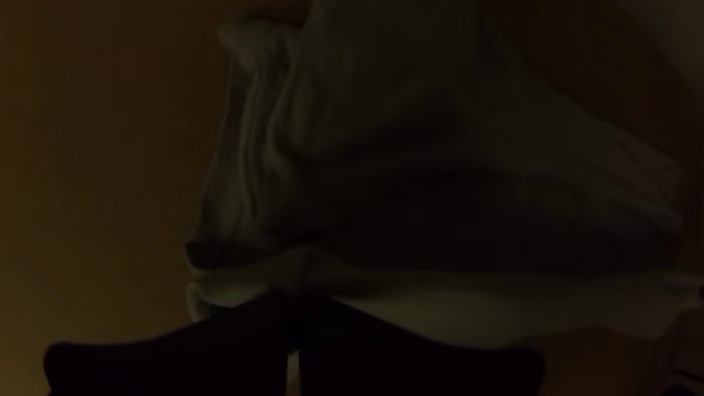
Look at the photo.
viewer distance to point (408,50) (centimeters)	22.3
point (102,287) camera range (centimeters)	17.2
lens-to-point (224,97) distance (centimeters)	19.7
